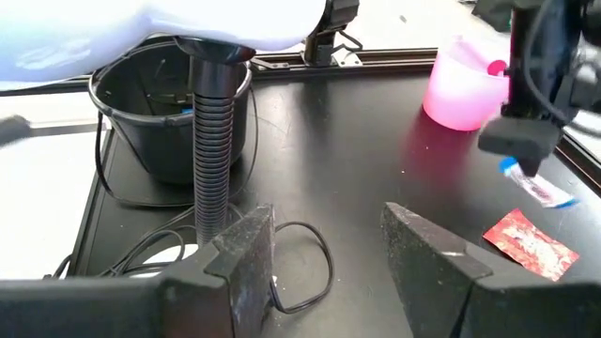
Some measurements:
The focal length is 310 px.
Operator: I need the depth offset of the point at <472, 16> relative to the point at <38, 240>, please. Answer in cm.
Robot: about 271.2 cm
Operator: If I drew a straight line from the point at <472, 16> to the bar at <538, 188>, how long would it be? Answer in cm.
Robot: about 333.9 cm
Operator: What's the 3D distance the point at <558, 149> to the point at <38, 240>? Answer in cm.
Robot: about 77.7 cm
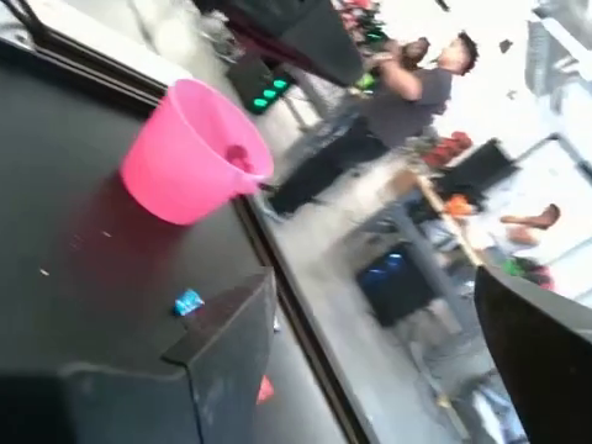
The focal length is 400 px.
Operator: I need the depth offset of the point at <185, 226> relative to the pink cup at <191, 154>, please. Answer in cm.
Robot: about 8.5 cm
Operator: If I drew a straight line from the point at <339, 33> to the point at <185, 226>, how long would it be? Answer in cm.
Robot: about 36.8 cm
Operator: What's the 3D distance the pink cup at <191, 154> to the point at <398, 302>? Answer in cm.
Robot: about 270.1 cm
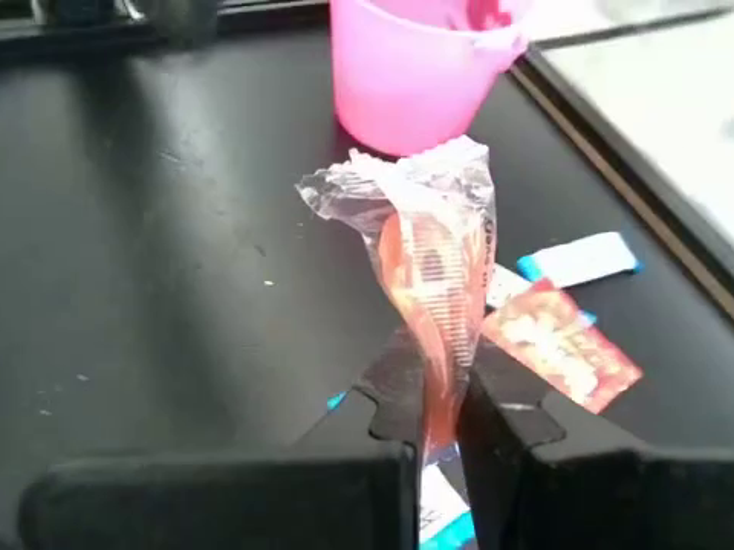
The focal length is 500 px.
Operator: If I drew a straight line from the point at <711, 173> to the white-and-blue bar at <581, 262>, how long would it be? Answer in cm.
Robot: about 185.1 cm
Operator: What's the 3D distance the red packet at <558, 344> to the pink cup at <412, 69>? Answer in cm.
Robot: about 19.7 cm
